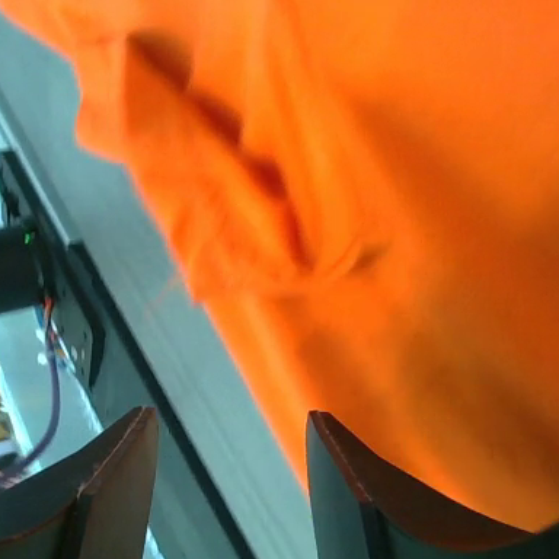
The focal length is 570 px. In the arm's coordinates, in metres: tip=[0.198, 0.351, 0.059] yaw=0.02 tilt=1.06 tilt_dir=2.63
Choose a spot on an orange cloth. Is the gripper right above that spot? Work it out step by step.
Orange cloth: pixel (427, 210)
Where the gripper would land: (340, 381)
Offset right in the picture ≈ 0.026 m
Offset up in the picture ≈ 0.054 m
Picture right, in the arm's axes = (cos(yaw), sin(yaw)) = (cos(0.02), sin(0.02)) = (1.000, 0.020)
Picture up, in the arm's axes = (-sin(yaw), cos(yaw)) = (-0.020, 1.000)
Move = offset right × picture right + offset up × picture up = 0.026 × (1.000, 0.020) + 0.054 × (-0.020, 1.000) = (0.025, 0.055) m
New position = tip + move = (0.198, 0.351) + (0.025, 0.055) = (0.223, 0.406) m
Distance to move = √(0.025² + 0.055²) = 0.060 m
Lined up (within 0.02 m)? 0.060 ≥ 0.02, so no
